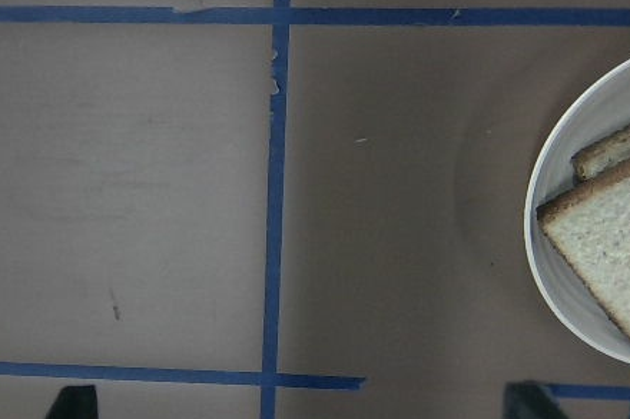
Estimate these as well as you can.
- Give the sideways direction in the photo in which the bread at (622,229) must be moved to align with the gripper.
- left
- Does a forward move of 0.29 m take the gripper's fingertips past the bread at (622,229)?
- yes
